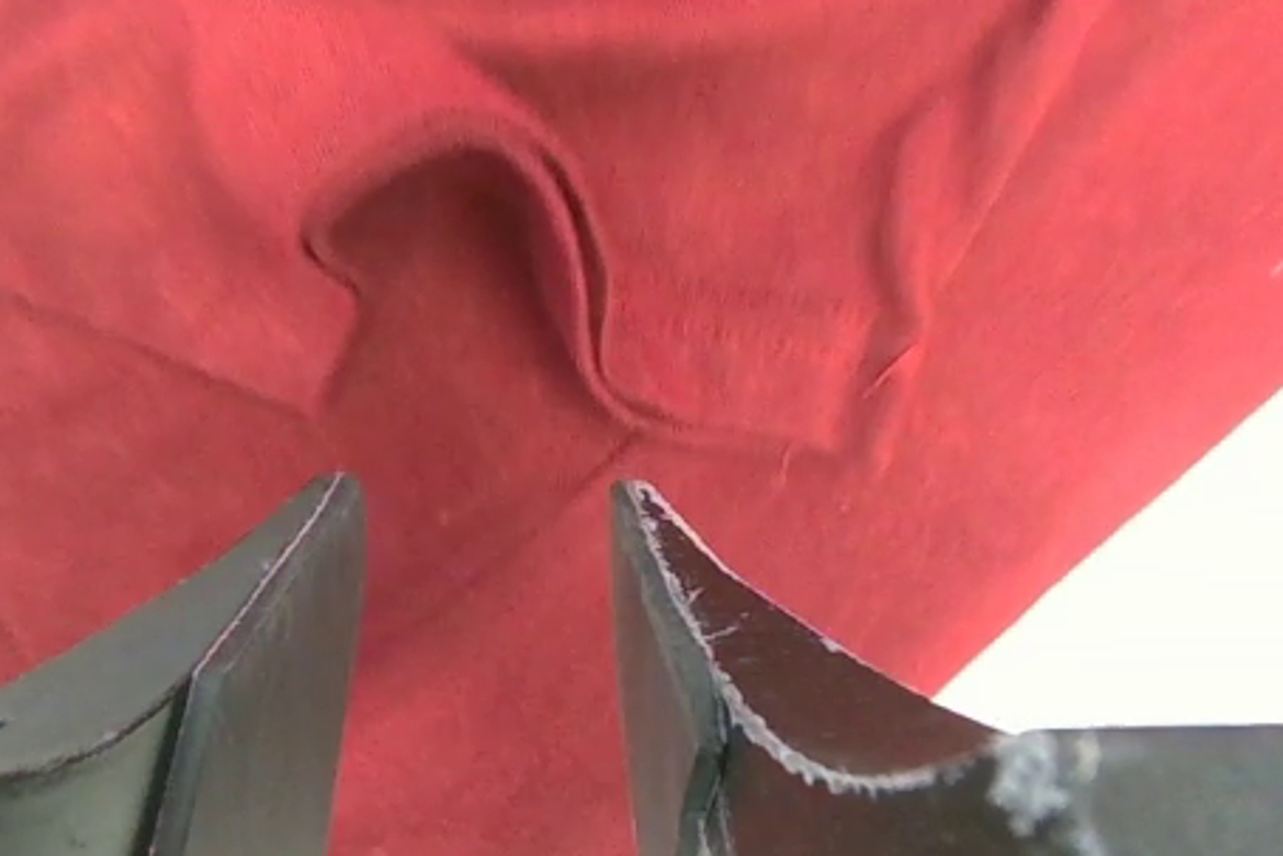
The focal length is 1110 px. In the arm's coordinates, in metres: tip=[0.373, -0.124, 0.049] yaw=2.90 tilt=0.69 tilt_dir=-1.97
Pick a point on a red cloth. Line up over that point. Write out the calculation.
Red cloth: at (837, 97)
Going straight down, the gripper lands at: (463, 426)
Gap right in the image ≈ 0.065 m
Gap up in the image ≈ 0.055 m
Image right, in the arm's axes = (cos(yaw), sin(yaw)) = (cos(2.90), sin(2.90)) = (-0.971, 0.239)
Image up, in the arm's axes = (-sin(yaw), cos(yaw)) = (-0.239, -0.971)
Move = gap right × image right + gap up × image up = 0.065 × (-0.971, 0.239) + 0.055 × (-0.239, -0.971) = (-0.076, -0.038) m
New position = tip + move = (0.373, -0.124) + (-0.076, -0.038) = (0.297, -0.162) m
Length of the move = √((-0.076)² + (-0.038)²) = 0.085 m
Lined up before moving (within 0.02 m)? 0.085 ≥ 0.02, so no
